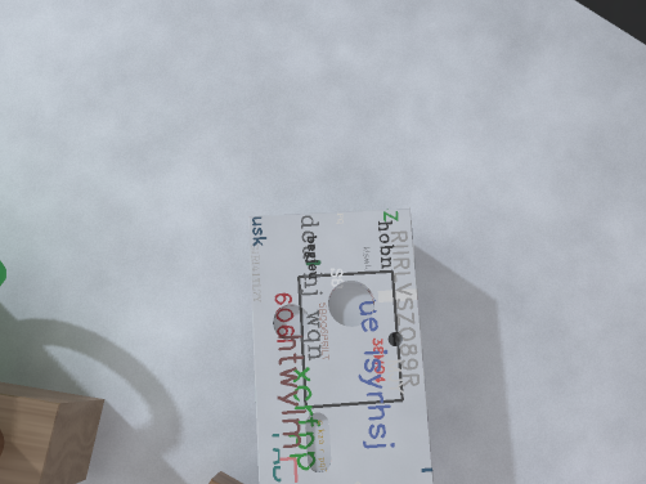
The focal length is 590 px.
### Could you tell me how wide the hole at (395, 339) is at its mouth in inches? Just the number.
0.2

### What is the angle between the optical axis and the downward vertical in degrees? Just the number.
13

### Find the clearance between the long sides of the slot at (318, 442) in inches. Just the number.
0.4

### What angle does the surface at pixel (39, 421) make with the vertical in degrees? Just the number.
90

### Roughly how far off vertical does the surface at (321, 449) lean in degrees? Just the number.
90

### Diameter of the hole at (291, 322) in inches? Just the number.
0.6

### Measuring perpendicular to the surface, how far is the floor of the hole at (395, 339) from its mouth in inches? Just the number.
0.4

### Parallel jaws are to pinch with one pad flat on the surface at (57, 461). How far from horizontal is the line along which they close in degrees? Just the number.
0

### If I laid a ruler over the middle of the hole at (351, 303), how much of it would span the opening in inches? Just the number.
0.7

